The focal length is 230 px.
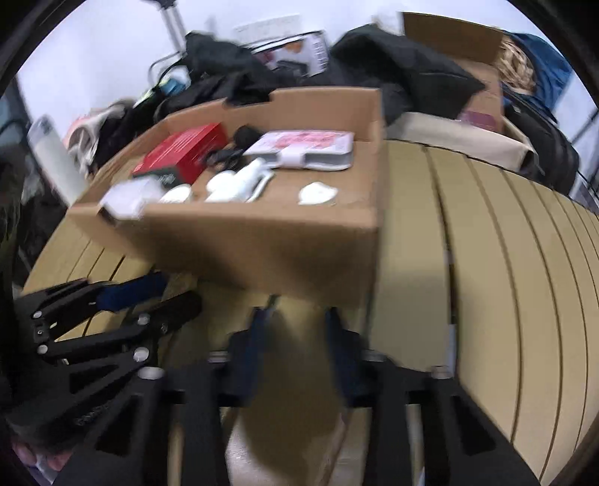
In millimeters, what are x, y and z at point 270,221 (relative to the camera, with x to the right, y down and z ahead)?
(-9, -12, 83)

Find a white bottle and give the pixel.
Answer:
[52,157]

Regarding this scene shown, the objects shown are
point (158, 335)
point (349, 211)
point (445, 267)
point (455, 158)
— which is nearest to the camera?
point (349, 211)

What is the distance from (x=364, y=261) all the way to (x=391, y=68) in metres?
0.273

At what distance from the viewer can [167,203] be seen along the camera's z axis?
10.2 centimetres

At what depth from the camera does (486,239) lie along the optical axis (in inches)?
5.48

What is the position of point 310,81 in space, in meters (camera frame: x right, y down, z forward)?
(0.037, -0.425, 0.449)

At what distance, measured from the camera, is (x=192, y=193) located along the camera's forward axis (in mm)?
226

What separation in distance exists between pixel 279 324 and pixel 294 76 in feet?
2.322

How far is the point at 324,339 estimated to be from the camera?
12.1cm

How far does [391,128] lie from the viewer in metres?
0.245

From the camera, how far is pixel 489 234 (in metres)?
0.141

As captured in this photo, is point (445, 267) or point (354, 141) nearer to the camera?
point (445, 267)

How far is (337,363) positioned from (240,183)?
0.153 meters

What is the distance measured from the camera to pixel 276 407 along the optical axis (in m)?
0.102

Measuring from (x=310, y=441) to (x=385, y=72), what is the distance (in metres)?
0.363

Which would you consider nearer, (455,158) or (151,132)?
(455,158)

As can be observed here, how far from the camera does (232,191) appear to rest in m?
0.172
